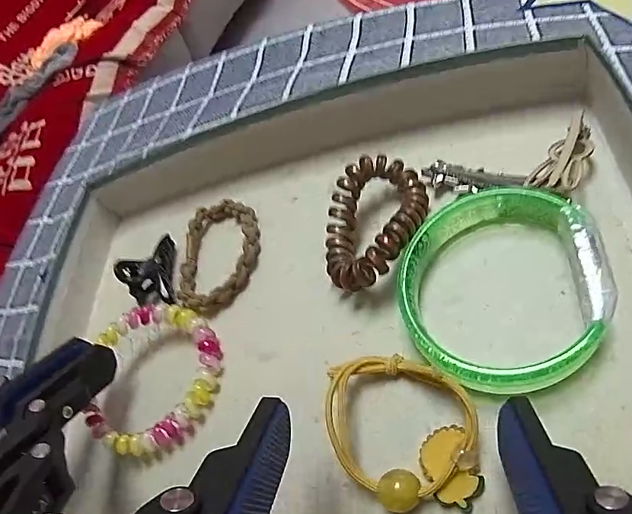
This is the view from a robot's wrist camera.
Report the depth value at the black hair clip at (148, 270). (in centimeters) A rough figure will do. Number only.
22
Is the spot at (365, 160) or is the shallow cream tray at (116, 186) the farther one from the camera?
shallow cream tray at (116, 186)
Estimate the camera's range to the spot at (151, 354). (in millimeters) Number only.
211
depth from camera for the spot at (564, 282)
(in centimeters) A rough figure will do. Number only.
15
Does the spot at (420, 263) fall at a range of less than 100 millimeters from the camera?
no
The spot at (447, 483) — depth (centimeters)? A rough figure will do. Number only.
12
